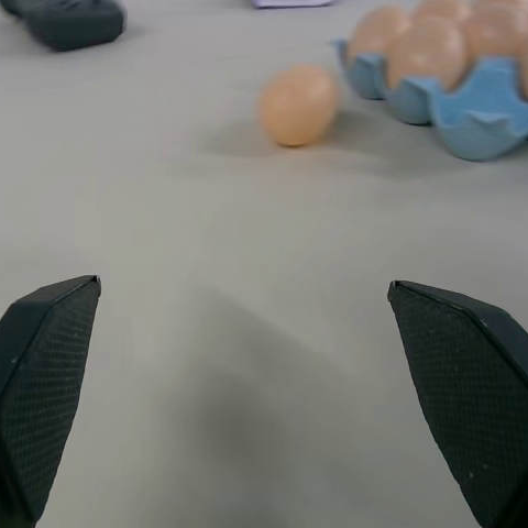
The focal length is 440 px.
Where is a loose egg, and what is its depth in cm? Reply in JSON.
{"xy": [298, 103], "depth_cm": 22.4}
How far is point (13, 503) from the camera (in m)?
0.063
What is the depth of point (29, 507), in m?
0.065
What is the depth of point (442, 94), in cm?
22.0
